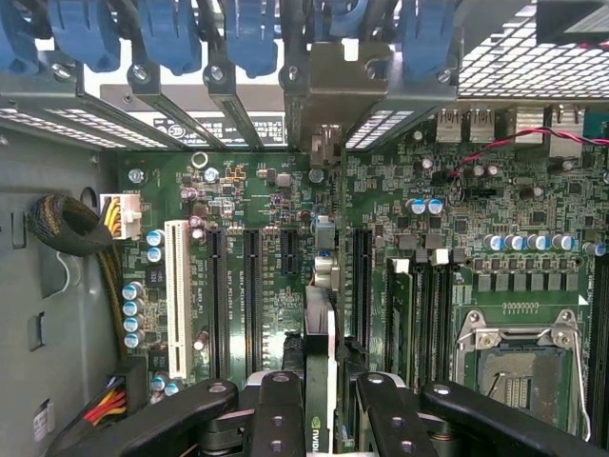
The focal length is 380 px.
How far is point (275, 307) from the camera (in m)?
0.215
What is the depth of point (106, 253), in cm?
20.1
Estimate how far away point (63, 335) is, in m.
0.170
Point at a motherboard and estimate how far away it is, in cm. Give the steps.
Pixel: (458, 278)
Edges: (124, 254), (593, 291)
Apparent size = √((593 − 124)² + (291 − 254)²) = 470 px
Actual size ≈ 27.3 cm
Distance from the camera = focal length × actual size ÷ apparent size = 380 × 27.3 ÷ 470 = 22.1 cm
